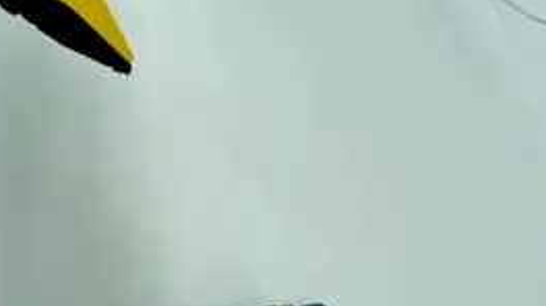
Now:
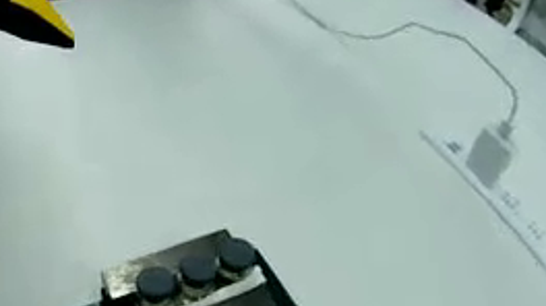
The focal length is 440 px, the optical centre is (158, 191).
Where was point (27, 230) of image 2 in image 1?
[48, 210]
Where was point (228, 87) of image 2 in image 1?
[352, 40]
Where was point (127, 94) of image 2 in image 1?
[219, 21]
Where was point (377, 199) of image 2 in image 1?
[492, 260]
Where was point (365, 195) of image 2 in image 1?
[480, 250]
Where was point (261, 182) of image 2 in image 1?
[363, 202]
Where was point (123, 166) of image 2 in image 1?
[189, 135]
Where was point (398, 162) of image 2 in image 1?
[529, 207]
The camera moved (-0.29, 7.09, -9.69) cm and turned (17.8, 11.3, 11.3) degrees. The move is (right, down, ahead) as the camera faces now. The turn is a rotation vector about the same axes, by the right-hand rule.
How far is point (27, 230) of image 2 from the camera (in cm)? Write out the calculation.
Match in image 1: (48, 210)
Lens distortion: small
Without the rotation = (48, 210) rotated by (-17.8, -11.3, -11.3) degrees = (-41, 395)
Shift in y = 395 - 230 = 165 px
Pixels from centre = 395 - 191 = 204 px
Depth = (focal length * move down - pixels from centre * move ahead) / shift = (440 * 7.09 - 204 * (-9.69)) / 165 = (3119.6 - (-1976.76)) / 165 = 5096.36 / 165 = 30.9 cm
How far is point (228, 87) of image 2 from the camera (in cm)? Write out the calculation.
Match in image 1: (352, 40)
Lens distortion: too large to triangulate
Depth: about 44.3 cm
